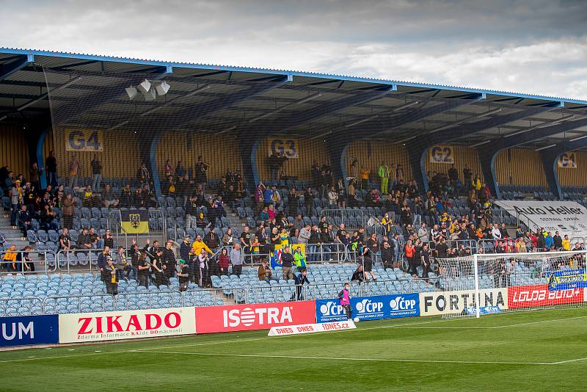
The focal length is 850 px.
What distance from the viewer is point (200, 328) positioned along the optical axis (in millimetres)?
23859

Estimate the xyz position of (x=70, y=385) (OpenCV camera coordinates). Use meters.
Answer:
(-3.43, 2.91, 13.04)

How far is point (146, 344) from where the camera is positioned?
70.1ft

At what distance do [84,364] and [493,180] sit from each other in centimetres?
3173

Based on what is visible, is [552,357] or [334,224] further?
[334,224]

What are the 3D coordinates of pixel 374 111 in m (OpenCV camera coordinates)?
(3.46, -3.59, 36.12)

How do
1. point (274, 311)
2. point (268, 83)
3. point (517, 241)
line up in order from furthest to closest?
point (517, 241), point (268, 83), point (274, 311)

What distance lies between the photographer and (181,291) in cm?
2475

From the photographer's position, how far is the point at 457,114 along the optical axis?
38000mm

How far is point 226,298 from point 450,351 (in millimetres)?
11866

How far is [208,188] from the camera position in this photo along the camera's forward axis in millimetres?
32531

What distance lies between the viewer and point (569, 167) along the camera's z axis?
161 ft

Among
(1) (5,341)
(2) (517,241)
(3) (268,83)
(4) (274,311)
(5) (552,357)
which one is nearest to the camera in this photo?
(5) (552,357)

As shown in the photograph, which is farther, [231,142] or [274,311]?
[231,142]

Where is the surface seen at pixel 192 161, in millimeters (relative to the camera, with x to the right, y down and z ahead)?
(-3983, -1376, 33375)

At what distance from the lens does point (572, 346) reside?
52.2ft

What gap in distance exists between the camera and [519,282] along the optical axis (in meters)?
29.7

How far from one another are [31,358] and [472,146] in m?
29.8

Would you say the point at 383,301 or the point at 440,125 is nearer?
the point at 383,301

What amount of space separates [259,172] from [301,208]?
2.31m

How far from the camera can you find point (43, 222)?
2941 cm

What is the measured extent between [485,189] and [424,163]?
375 centimetres

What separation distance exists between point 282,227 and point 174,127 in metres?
5.67
